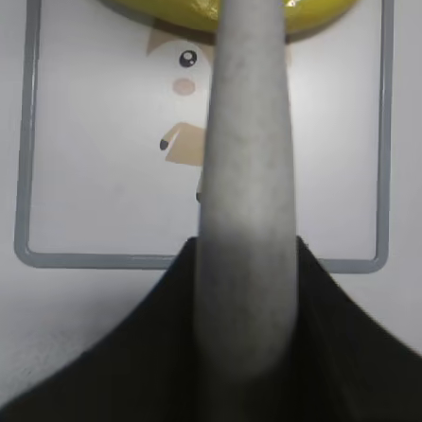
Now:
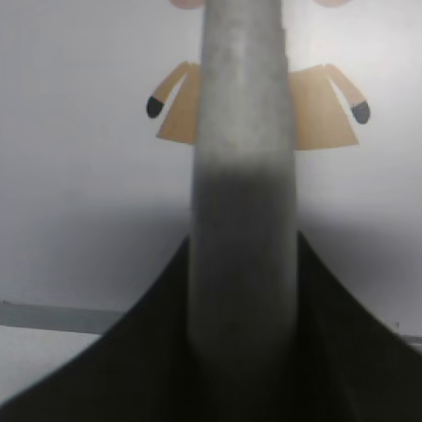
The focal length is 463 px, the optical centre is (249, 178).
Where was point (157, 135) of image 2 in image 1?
[165, 159]
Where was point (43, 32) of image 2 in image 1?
[102, 105]
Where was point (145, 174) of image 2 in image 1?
[158, 178]
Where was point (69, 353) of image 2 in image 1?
[108, 282]
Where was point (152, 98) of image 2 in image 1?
[162, 140]
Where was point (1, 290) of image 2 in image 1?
[70, 246]
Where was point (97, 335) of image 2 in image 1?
[127, 269]
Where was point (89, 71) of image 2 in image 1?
[128, 125]
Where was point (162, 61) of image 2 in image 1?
[168, 122]
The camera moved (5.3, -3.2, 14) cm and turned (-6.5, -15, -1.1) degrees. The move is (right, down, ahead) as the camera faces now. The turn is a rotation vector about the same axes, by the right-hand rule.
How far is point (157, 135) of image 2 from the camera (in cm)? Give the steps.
Match in image 1: (165, 159)
Lens distortion: small
Corrected for the turn = (165, 159) rotated by (6.5, 15, 1.1) degrees = (288, 106)
Parallax in x = 288 - 157 = 131 px
Pixels from centre = 288 - 249 = 39 px
Depth = (focal length * move right - pixels from centre * move ahead) / parallax = (463 * 5.3 - 39 * 14) / 131 = (2453.9 - 546) / 131 = 1907.9 / 131 = 14.6 cm
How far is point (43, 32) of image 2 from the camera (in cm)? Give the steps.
Match in image 1: (102, 105)
Lens distortion: small
Corrected for the turn = (102, 105) rotated by (6.5, 15, 1.1) degrees = (228, 53)
Parallax in x = 228 - 43 = 185 px
Pixels from centre = 228 - 249 = -21 px
Depth = (focal length * move right - pixels from centre * move ahead) / parallax = (463 * 5.3 - (-21) * 14) / 185 = (2453.9 - (-294)) / 185 = 2747.9 / 185 = 14.9 cm
